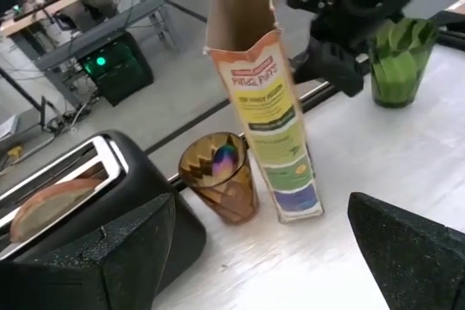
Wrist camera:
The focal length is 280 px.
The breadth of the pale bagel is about 1.1 in.
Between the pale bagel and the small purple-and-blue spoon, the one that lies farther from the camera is the small purple-and-blue spoon.
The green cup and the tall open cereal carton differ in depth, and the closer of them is the tall open cereal carton.
